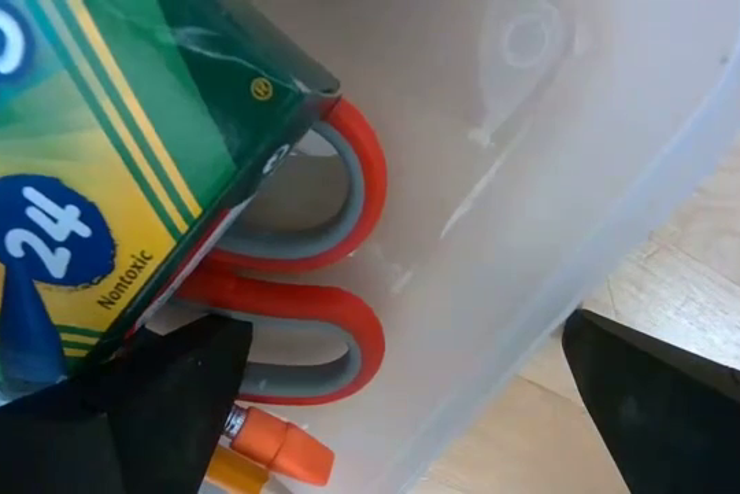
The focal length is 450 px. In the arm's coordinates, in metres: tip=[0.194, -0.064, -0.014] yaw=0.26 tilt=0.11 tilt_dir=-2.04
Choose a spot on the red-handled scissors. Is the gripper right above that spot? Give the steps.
Red-handled scissors: at (330, 301)
Going straight down, the gripper lands at: (408, 326)
Offset right in the picture ~ -0.018 m
Offset up in the picture ~ 0.011 m
Picture right, in the arm's axes = (cos(yaw), sin(yaw)) = (cos(0.26), sin(0.26)) = (0.966, 0.257)
Picture up, in the arm's axes = (-sin(yaw), cos(yaw)) = (-0.257, 0.966)
Move = offset right * picture right + offset up * picture up = -0.018 * (0.966, 0.257) + 0.011 * (-0.257, 0.966) = (-0.020, 0.006) m
Goal = tip + move = (0.194, -0.064) + (-0.020, 0.006) = (0.174, -0.058) m
Length of the move = sqrt((-0.020)**2 + 0.006**2) = 0.021 m
Lined up (within 0.02 m)? 0.021 >= 0.02, so no
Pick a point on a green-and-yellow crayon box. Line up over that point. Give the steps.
Green-and-yellow crayon box: at (76, 206)
Going straight down, the gripper lands at: (408, 326)
Offset right in the picture ~ -0.047 m
Offset up in the picture ~ 0.044 m
Picture right, in the arm's axes = (cos(yaw), sin(yaw)) = (cos(0.26), sin(0.26)) = (0.966, 0.257)
Picture up, in the arm's axes = (-sin(yaw), cos(yaw)) = (-0.257, 0.966)
Move = offset right * picture right + offset up * picture up = -0.047 * (0.966, 0.257) + 0.044 * (-0.257, 0.966) = (-0.057, 0.030) m
Goal = tip + move = (0.194, -0.064) + (-0.057, 0.030) = (0.137, -0.034) m
Length of the move = sqrt((-0.057)**2 + 0.030**2) = 0.064 m
Already lined up (within 0.02 m)? 0.064 >= 0.02, so no
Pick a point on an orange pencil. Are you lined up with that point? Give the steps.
Orange pencil: at (274, 446)
Going straight down, the gripper lands at: (408, 326)
Offset right in the picture ~ -0.031 m
Offset up in the picture ~ -0.025 m
Picture right, in the arm's axes = (cos(yaw), sin(yaw)) = (cos(0.26), sin(0.26)) = (0.966, 0.257)
Picture up, in the arm's axes = (-sin(yaw), cos(yaw)) = (-0.257, 0.966)
Move = offset right * picture right + offset up * picture up = -0.031 * (0.966, 0.257) + (-0.025) * (-0.257, 0.966) = (-0.024, -0.032) m
Goal = tip + move = (0.194, -0.064) + (-0.024, -0.032) = (0.170, -0.096) m
Length of the move = sqrt((-0.024)**2 + (-0.032)**2) = 0.040 m
Lined up (within 0.02 m)? 0.040 >= 0.02, so no
